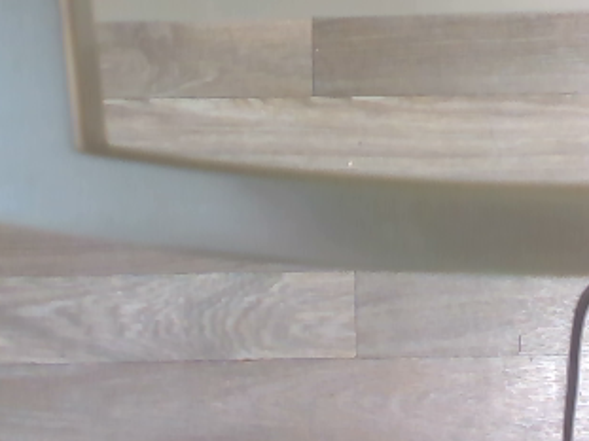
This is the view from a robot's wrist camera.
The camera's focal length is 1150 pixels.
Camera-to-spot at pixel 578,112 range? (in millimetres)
838 millimetres
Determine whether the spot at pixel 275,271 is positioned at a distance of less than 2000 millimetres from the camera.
Yes
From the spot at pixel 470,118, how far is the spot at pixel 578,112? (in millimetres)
79 millimetres
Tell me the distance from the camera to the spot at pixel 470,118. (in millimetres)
840 millimetres
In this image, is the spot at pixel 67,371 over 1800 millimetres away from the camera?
No
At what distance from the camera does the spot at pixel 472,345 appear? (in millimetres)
858 millimetres
